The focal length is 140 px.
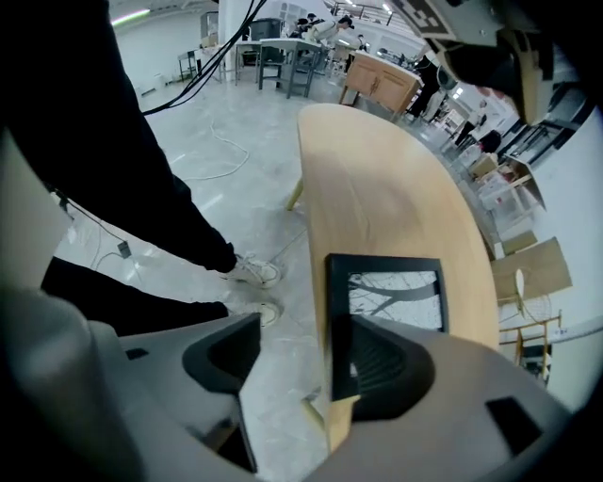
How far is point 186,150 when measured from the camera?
0.699 metres

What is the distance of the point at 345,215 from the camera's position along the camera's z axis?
15.3 centimetres

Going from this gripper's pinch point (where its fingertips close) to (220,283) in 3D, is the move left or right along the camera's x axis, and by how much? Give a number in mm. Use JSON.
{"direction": "left", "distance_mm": 328}

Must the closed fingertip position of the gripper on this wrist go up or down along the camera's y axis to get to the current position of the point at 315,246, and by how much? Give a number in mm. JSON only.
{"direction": "up", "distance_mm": 51}

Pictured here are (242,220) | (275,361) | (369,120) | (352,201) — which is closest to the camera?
(352,201)

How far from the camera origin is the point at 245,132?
861 millimetres

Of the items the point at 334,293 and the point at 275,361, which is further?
the point at 275,361

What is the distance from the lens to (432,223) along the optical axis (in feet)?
0.630

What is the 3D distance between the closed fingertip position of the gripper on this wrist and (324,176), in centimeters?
15.7

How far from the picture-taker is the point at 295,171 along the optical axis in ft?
2.586

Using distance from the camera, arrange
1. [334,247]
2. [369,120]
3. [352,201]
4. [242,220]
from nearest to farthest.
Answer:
[334,247] < [352,201] < [369,120] < [242,220]

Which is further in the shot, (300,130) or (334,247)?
(300,130)

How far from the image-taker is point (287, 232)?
0.641 meters

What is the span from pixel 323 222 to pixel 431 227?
0.193 meters

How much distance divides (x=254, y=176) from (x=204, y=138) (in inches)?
23.65

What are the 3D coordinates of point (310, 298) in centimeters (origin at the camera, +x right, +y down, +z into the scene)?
(2.4, 22.4, 56.0)

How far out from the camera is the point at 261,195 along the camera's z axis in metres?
0.683

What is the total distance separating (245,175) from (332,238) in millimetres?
773

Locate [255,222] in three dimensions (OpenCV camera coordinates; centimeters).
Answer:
(-22.3, -10.0, 62.5)

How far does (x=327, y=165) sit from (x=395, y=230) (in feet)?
0.412

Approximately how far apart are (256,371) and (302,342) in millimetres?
221

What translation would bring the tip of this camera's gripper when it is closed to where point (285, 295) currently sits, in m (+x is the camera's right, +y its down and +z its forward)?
(-0.068, 0.150, 0.440)

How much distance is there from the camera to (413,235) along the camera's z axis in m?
0.168

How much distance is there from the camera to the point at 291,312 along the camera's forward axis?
0.529m

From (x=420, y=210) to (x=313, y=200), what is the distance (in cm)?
19.0

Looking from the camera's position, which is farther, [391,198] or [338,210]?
[391,198]

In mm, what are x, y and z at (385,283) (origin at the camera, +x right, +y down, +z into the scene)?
(73, 36, 115)
